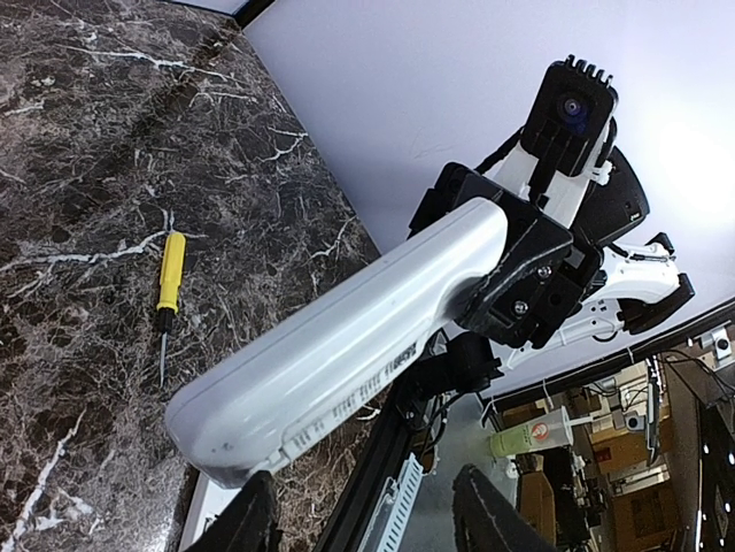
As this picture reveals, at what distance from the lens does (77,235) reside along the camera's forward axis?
0.870 ft

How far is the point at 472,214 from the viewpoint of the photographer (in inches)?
5.22

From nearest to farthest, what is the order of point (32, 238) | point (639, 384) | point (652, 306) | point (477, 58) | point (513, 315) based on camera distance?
point (513, 315) → point (32, 238) → point (652, 306) → point (477, 58) → point (639, 384)

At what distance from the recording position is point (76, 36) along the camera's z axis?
1.011ft

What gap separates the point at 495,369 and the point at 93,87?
62.4 cm

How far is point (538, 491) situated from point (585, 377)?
1.643 metres

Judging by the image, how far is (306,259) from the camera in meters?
0.522

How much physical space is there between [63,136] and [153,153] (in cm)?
10.4

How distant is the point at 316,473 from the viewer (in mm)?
378

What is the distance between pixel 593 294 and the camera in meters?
0.316

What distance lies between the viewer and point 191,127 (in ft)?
1.404

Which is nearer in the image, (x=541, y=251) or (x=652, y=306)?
(x=541, y=251)

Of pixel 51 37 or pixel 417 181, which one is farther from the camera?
pixel 417 181

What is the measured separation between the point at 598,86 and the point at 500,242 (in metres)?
0.089

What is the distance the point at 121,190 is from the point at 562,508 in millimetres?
3708

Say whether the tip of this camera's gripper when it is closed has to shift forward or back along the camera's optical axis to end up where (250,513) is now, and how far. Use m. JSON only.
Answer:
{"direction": "back", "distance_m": 0.023}

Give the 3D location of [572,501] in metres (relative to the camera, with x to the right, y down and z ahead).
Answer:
(1.824, 1.899, 2.630)

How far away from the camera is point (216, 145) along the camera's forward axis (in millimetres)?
456

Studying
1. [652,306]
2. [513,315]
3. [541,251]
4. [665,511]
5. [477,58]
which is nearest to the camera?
[541,251]

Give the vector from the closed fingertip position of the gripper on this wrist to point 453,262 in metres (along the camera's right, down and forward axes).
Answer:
(0.027, -0.059, 0.029)

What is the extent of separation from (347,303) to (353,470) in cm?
38.8

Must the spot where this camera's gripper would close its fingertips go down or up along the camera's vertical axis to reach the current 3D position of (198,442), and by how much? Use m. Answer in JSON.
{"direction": "up", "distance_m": 0.017}

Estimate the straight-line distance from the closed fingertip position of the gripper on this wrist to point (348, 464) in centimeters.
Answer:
36.8

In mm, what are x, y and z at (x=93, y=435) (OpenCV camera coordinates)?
(-185, 110, 219)

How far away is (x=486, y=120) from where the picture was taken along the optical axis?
2.077ft

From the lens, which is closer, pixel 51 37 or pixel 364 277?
pixel 364 277

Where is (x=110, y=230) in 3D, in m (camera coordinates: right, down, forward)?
(-0.214, -0.041, 0.295)
